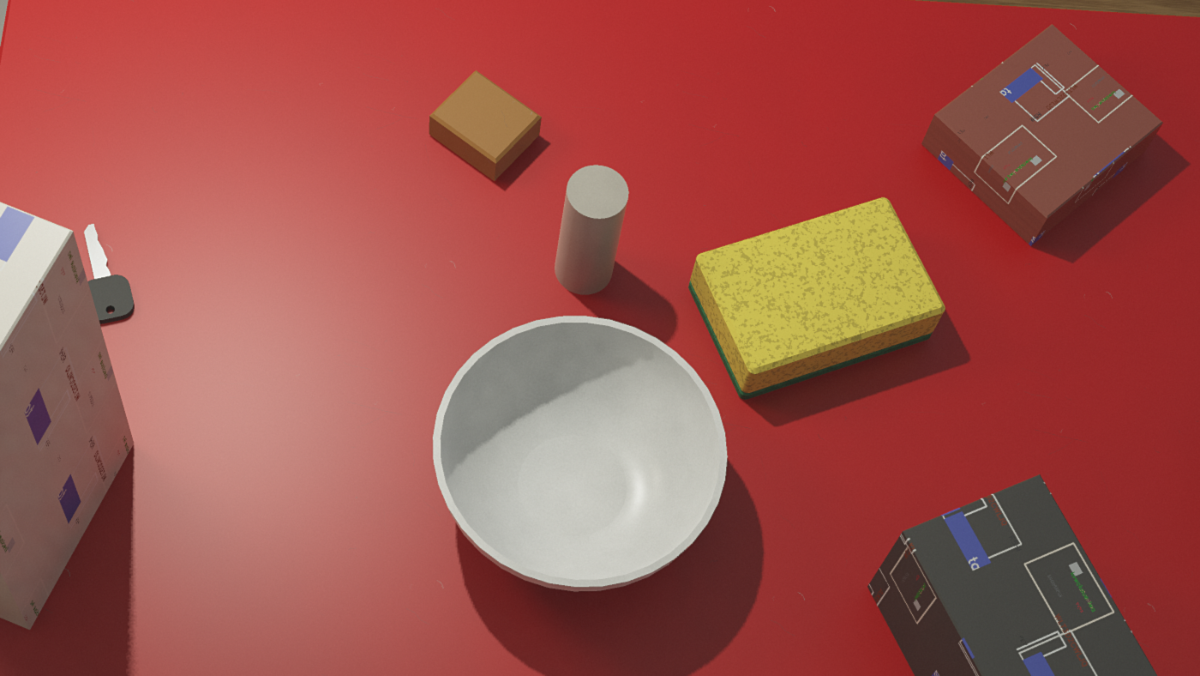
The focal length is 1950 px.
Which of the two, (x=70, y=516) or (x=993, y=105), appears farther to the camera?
(x=993, y=105)

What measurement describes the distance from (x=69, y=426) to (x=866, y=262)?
1.168 feet

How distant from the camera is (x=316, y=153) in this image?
0.912 m

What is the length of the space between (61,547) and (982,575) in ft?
1.222

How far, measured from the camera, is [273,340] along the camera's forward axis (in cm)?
86.6

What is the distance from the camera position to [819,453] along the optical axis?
866 mm

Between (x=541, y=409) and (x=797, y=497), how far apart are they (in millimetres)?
119

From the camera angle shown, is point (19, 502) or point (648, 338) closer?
point (19, 502)

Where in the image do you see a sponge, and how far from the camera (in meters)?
(814,298), 0.868 meters

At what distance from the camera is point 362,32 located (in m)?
0.945

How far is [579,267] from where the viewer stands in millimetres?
870

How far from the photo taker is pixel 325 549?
0.824m

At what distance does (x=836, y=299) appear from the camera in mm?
869

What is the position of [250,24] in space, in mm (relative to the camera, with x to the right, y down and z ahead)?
(-169, -151, 941)

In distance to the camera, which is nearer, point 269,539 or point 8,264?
point 8,264

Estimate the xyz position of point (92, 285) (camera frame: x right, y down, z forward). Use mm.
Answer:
(-226, -23, 865)

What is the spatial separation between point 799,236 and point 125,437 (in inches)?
12.18

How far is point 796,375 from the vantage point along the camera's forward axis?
2.859 ft

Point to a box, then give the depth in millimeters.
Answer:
(1041,134), 923 millimeters
